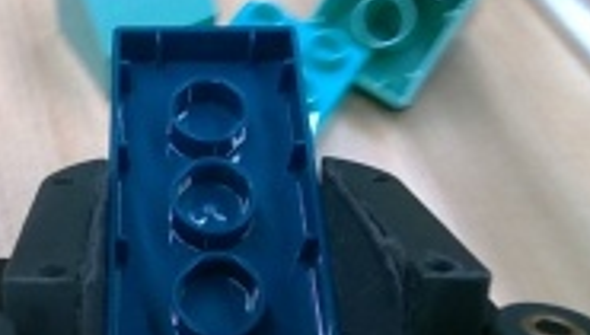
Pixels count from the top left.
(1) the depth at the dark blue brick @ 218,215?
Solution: Maybe 0.09 m.
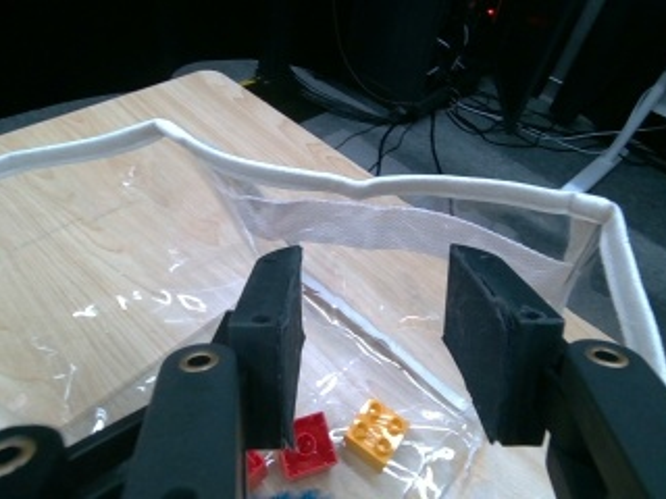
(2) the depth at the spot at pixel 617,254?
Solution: Maybe 0.16 m.
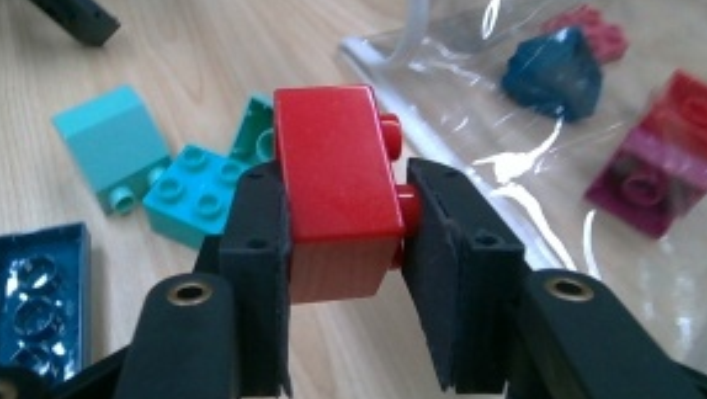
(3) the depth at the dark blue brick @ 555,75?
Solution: Maybe 0.24 m.
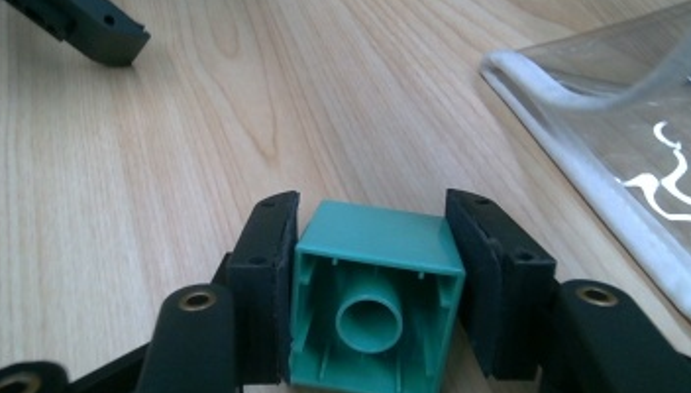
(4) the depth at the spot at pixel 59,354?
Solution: Maybe 0.10 m.
